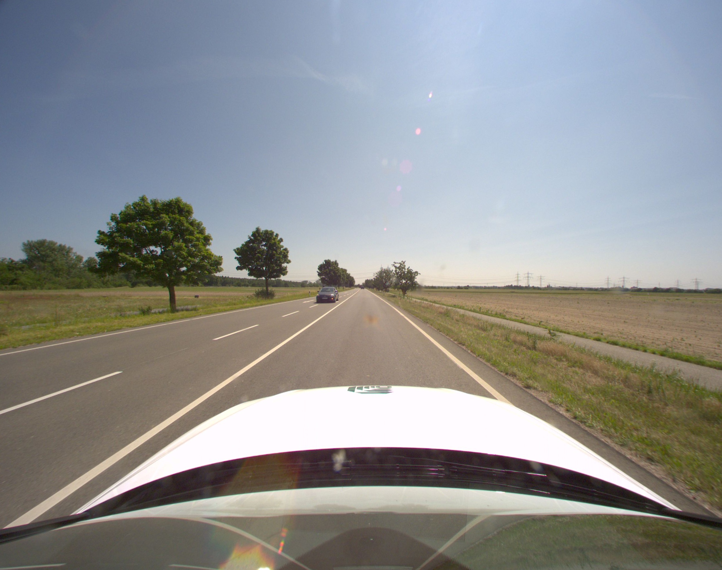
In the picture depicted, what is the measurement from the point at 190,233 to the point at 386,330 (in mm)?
14813

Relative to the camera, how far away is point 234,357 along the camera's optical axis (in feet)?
19.3

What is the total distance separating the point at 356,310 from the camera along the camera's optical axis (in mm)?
17418

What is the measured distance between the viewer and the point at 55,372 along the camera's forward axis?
493 cm

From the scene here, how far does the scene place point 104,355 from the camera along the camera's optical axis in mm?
6148

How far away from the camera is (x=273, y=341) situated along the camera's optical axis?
743cm

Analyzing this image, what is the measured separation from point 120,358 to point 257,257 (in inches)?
1032

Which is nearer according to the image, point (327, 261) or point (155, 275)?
point (155, 275)

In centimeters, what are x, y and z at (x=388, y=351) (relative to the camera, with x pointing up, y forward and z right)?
(-158, 633, 54)

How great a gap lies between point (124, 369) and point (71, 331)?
7273 mm

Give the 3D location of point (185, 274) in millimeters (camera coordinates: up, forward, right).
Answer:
(586, 17202, -11516)

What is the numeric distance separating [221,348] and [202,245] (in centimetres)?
1338

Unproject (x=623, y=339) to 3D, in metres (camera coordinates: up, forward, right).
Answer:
(-2.93, 14.19, 13.53)

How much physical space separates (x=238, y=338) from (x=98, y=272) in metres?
11.7

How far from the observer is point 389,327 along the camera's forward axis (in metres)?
9.85

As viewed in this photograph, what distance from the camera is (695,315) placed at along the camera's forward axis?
26.9 meters

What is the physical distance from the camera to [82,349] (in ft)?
22.4

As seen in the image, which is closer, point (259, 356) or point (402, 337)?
point (259, 356)

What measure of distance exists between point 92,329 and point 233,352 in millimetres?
7985

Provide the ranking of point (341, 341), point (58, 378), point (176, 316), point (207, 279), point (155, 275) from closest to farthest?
point (58, 378) < point (341, 341) < point (176, 316) < point (155, 275) < point (207, 279)

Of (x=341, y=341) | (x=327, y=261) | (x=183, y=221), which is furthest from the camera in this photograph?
(x=327, y=261)

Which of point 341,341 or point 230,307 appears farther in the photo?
point 230,307

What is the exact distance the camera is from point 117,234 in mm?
14889
